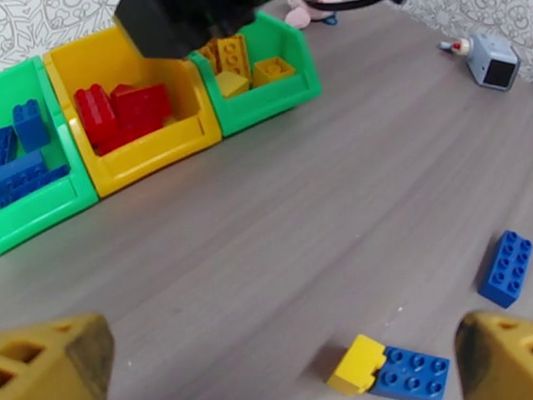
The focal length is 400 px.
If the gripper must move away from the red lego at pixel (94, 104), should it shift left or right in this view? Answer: Right.
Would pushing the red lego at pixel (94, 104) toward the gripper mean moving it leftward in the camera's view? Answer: No.
